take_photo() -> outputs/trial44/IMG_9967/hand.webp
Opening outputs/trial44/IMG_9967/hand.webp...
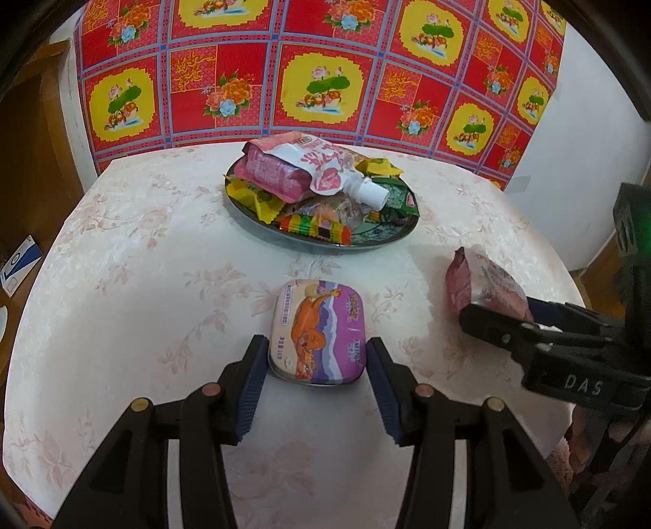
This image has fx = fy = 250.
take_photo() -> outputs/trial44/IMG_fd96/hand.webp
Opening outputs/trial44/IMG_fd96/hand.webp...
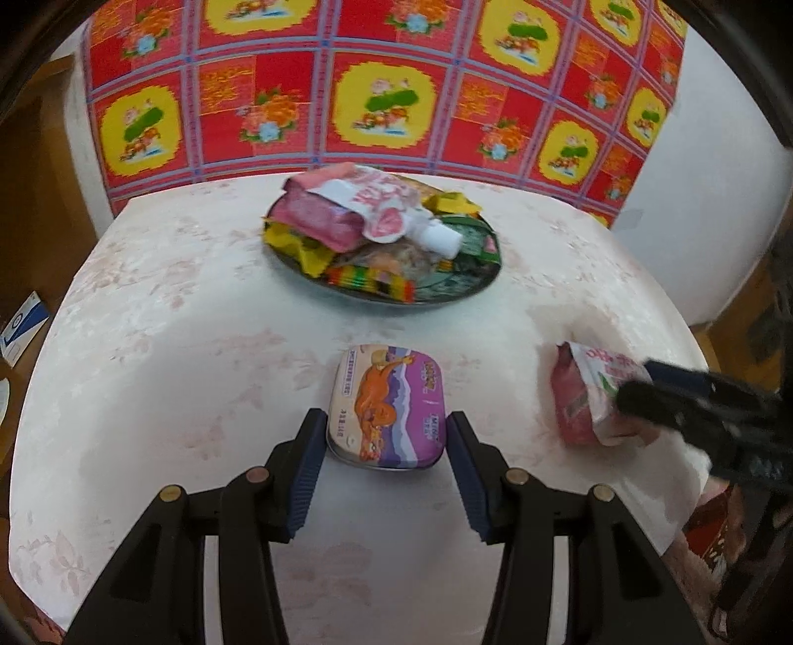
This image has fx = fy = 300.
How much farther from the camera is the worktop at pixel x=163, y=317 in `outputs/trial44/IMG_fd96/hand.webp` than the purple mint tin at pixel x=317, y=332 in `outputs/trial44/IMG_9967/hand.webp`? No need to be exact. 3 centimeters.
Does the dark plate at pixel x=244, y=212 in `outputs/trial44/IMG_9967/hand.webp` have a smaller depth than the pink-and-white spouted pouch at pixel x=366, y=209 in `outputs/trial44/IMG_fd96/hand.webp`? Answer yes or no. No.
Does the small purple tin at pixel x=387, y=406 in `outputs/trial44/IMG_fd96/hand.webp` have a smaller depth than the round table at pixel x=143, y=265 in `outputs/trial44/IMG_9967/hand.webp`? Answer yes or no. Yes.
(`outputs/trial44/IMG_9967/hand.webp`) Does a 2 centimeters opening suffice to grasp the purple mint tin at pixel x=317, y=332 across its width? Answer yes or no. No.
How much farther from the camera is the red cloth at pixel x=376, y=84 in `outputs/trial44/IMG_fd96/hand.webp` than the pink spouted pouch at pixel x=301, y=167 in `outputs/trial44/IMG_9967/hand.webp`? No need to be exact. 11 centimeters.
